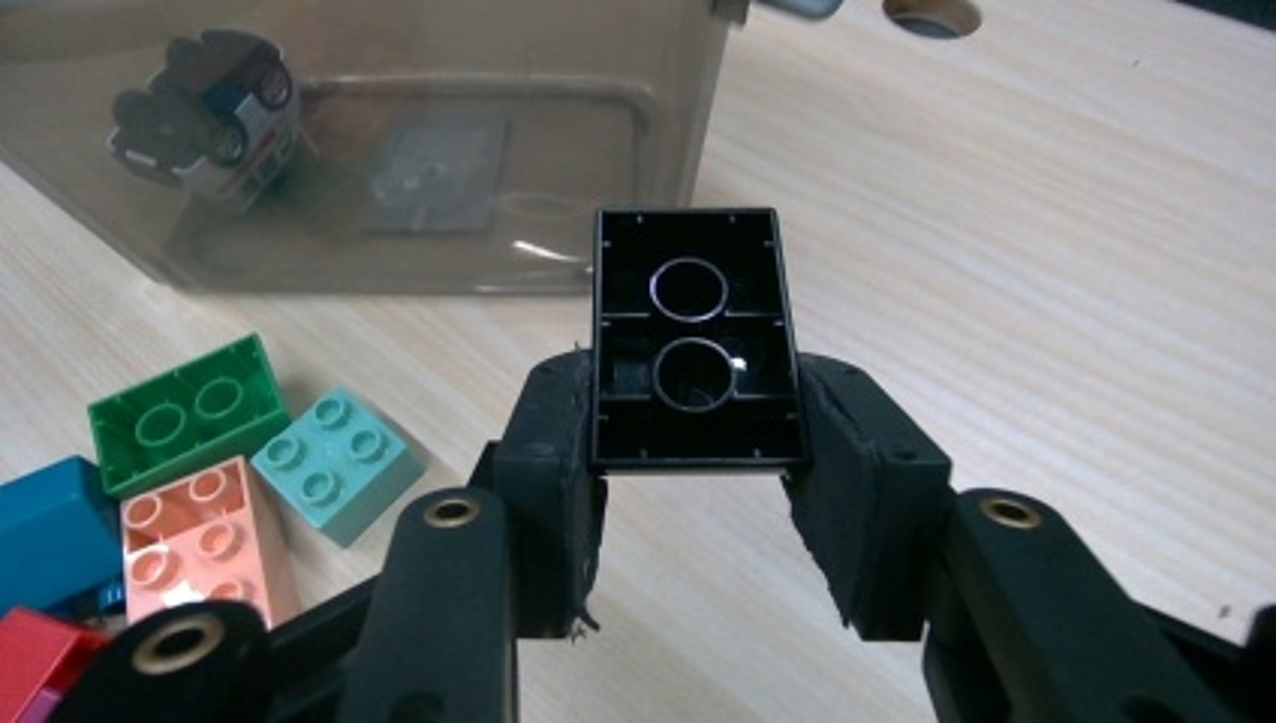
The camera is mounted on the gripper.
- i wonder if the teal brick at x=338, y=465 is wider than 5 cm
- no
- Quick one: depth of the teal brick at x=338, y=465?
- The camera sees the teal brick at x=338, y=465 at a depth of 18.1 cm.
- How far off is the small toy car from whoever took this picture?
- The distance between the camera and the small toy car comes out to 15.9 cm.
